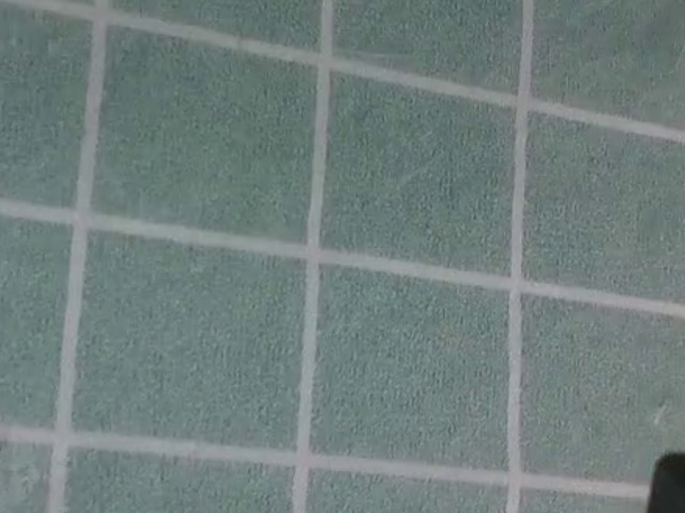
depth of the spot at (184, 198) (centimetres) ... 27.9
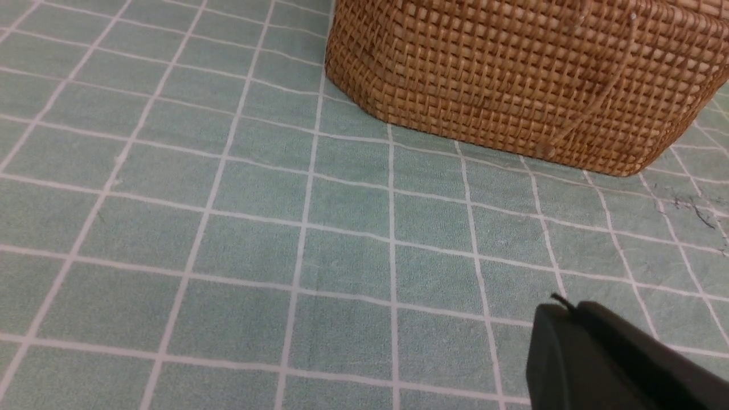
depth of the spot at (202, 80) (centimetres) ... 35.3
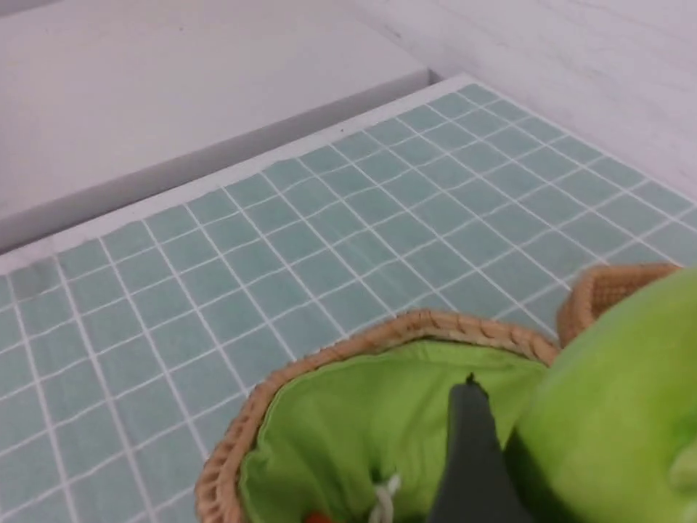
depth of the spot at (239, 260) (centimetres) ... 58.0
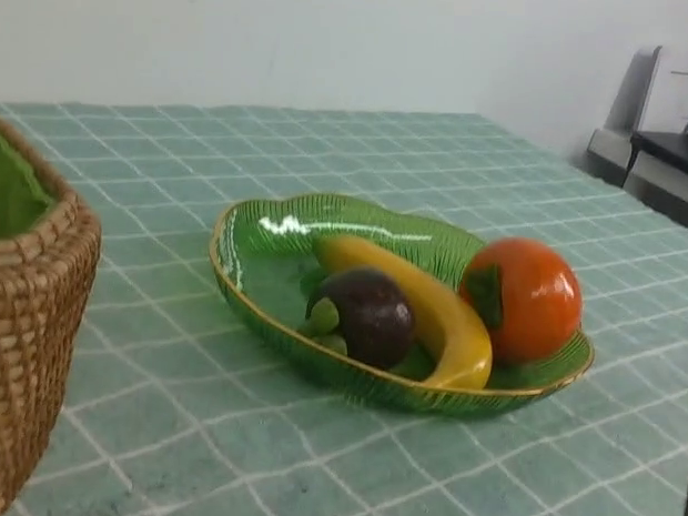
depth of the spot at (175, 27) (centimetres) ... 92.5
